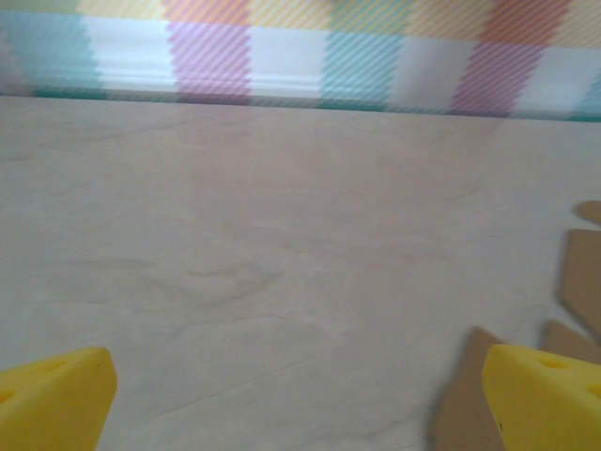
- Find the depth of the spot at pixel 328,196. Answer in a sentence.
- It's about 34.5 cm away.
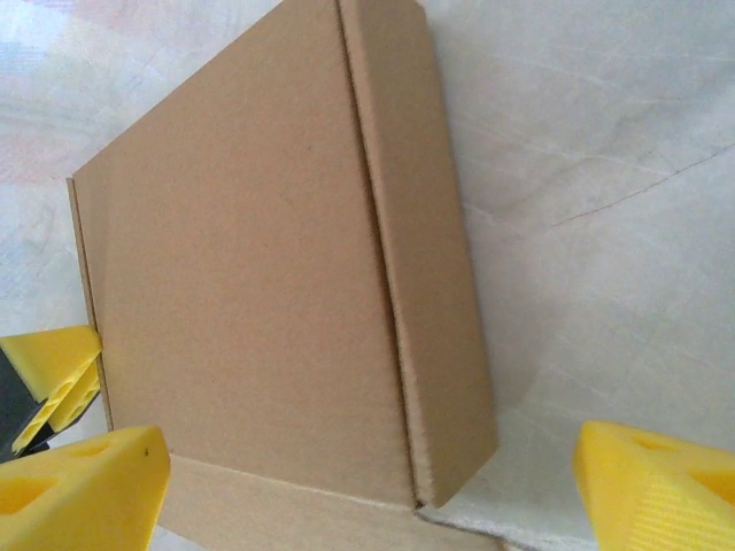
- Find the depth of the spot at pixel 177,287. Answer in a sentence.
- It's about 17.5 cm away.
